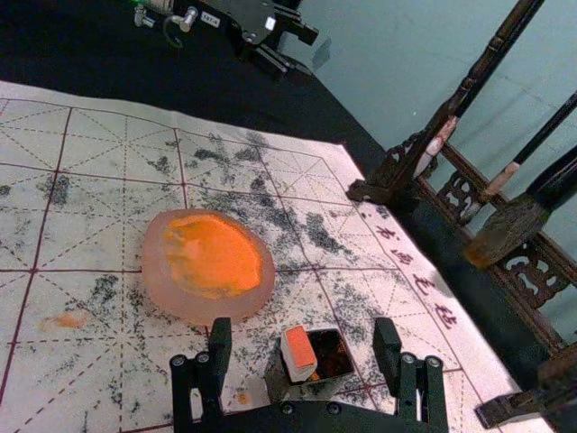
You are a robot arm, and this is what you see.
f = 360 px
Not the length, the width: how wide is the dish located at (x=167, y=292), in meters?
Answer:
Probably around 0.092 m.
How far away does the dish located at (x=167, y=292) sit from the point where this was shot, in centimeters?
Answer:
The depth is 21.9 cm.
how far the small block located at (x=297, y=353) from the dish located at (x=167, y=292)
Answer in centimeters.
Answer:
Approximately 10.4 cm.
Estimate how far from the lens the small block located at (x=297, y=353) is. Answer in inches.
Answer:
Maybe 6.0 in.
